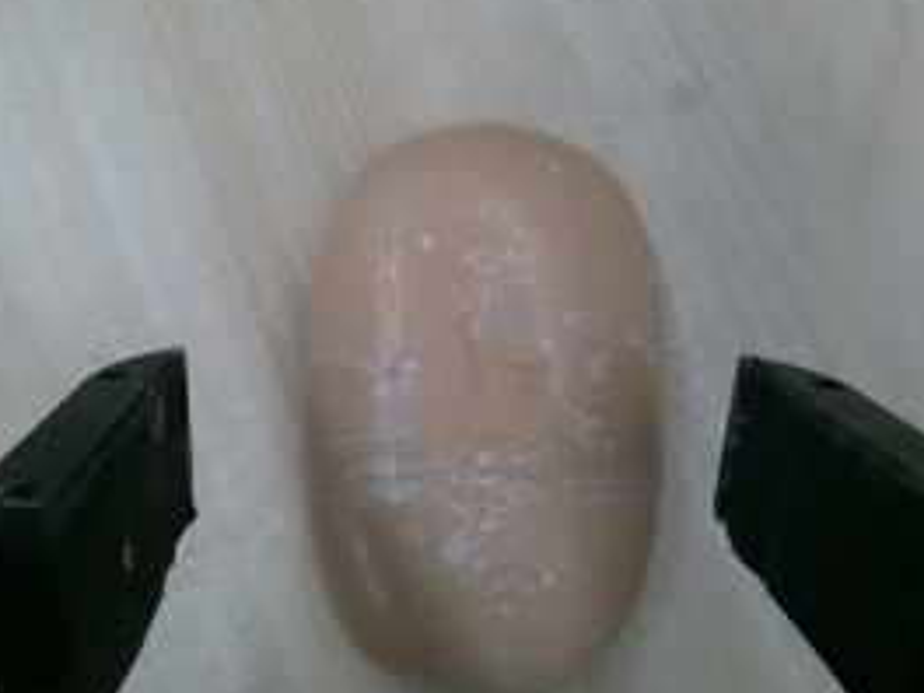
Question: Quick check: width of the soap bar? Report lengths in m.
Answer: 0.056 m.

Question: Tell me how far into the scene the soap bar sits, measured from the camera. Report lengths in m.
Answer: 0.116 m.

Question: What does the soap bar measure lengthwise? Report lengths in m.
Answer: 0.090 m.

